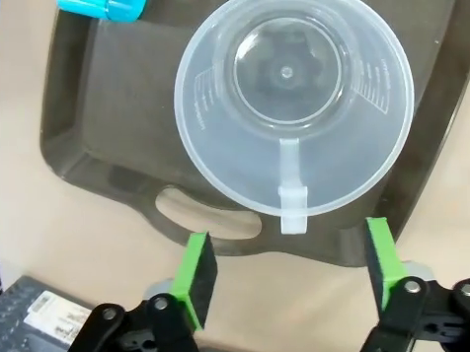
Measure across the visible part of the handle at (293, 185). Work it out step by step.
True size ≈ 1.3 cm
Edge pixels: (278, 186), (305, 185)
Size in pixels = √((305 − 278)² + (186 − 185)²) = 27 px
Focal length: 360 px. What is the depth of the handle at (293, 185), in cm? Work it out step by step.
Distance = focal length × true size / size in pixels = 360 × 1.3 / 27 = 17.3 cm
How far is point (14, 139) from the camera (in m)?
0.28
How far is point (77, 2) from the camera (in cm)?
18.3
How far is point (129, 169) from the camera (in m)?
0.28
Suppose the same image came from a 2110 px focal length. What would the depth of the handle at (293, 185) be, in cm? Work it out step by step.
Distance = focal length × true size / size in pixels = 2110 × 1.3 / 27 = 101.6 cm
